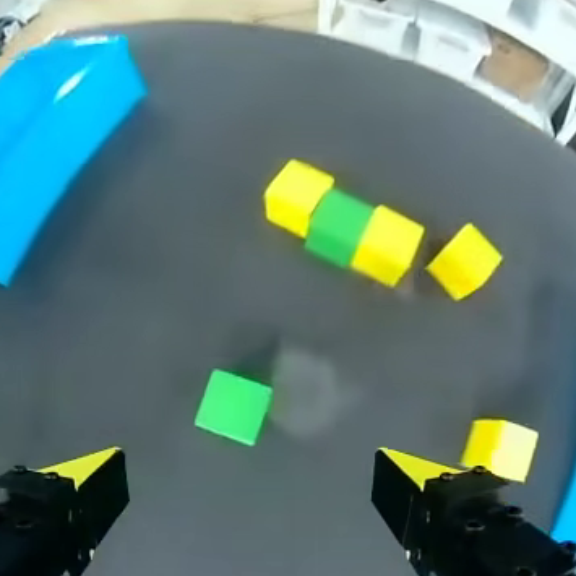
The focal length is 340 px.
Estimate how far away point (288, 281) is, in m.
0.201
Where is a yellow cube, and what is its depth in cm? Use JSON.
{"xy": [466, 263], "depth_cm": 16.6}
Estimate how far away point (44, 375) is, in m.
0.199
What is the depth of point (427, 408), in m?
0.179
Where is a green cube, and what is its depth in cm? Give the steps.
Location: (236, 403)
Edges: (203, 396), (264, 418)
Size in the image = √((264 − 203)² + (418 − 396)²) = 65 px
Real size ≈ 3.1 cm
Distance from the camera = focal length × real size / size in the image = 340 × 3.1 / 65 = 16.2 cm
